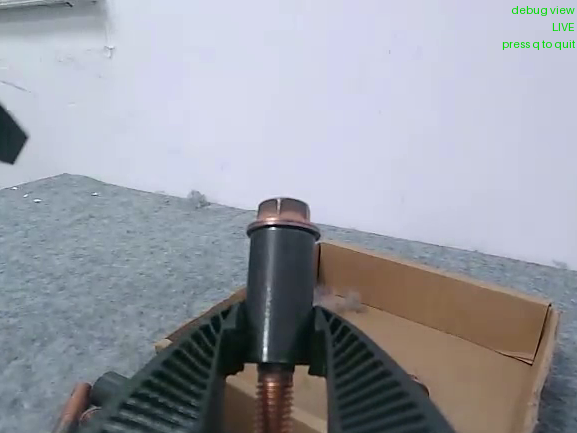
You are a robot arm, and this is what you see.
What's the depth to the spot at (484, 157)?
42 centimetres
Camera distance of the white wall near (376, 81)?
45 centimetres
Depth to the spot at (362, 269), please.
33 centimetres
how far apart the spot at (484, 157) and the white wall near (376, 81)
13 centimetres
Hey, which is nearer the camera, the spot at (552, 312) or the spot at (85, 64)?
the spot at (552, 312)
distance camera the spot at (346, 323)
11 centimetres
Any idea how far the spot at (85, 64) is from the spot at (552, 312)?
64 centimetres
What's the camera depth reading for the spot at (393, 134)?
46 centimetres
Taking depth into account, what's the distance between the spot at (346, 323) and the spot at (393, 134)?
38 centimetres
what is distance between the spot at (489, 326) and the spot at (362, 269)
9 centimetres
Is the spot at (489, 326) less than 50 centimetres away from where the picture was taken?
yep
